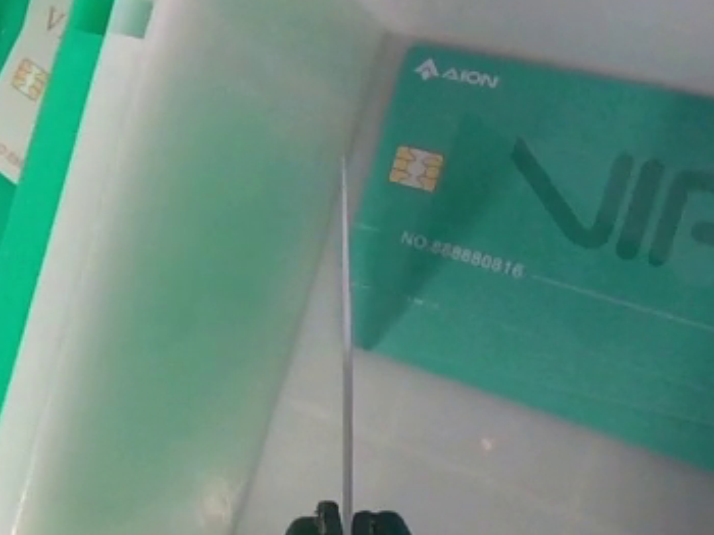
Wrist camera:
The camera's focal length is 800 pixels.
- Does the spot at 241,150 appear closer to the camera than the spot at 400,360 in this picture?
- yep
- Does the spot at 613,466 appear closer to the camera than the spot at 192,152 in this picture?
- nope
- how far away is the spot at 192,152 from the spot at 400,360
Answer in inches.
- Approximately 2.8 in.
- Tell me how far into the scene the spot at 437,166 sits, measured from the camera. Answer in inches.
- Looks like 6.9 in.
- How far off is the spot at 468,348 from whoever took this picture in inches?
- Its depth is about 6.7 in.
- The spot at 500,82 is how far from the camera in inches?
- Close to 6.8 in.
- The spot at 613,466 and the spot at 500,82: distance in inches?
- Around 3.2 in.
